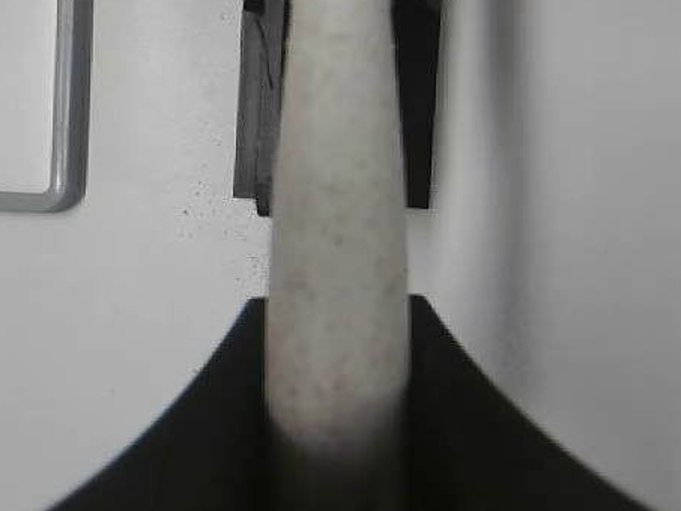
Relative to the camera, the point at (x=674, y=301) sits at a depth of 29.0 centimeters.
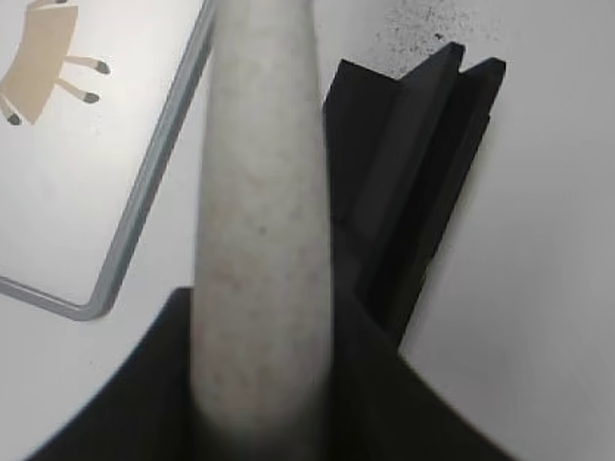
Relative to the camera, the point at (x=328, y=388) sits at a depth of 9.5 centimeters.
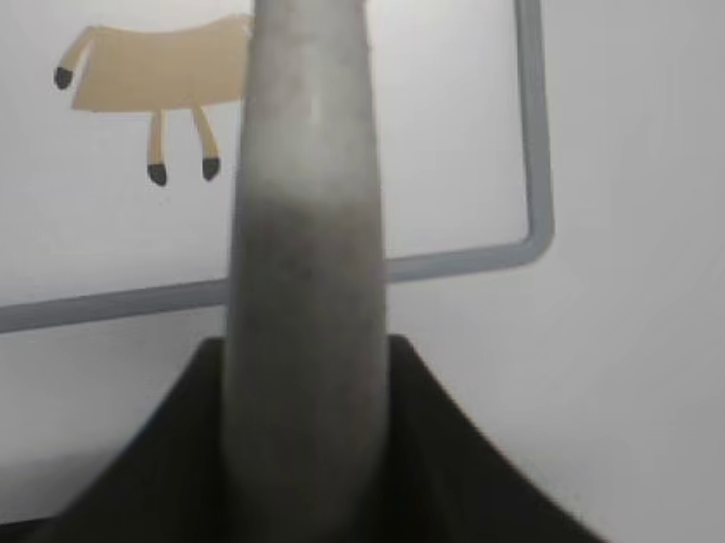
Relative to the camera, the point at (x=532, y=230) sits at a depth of 26.3 centimeters.
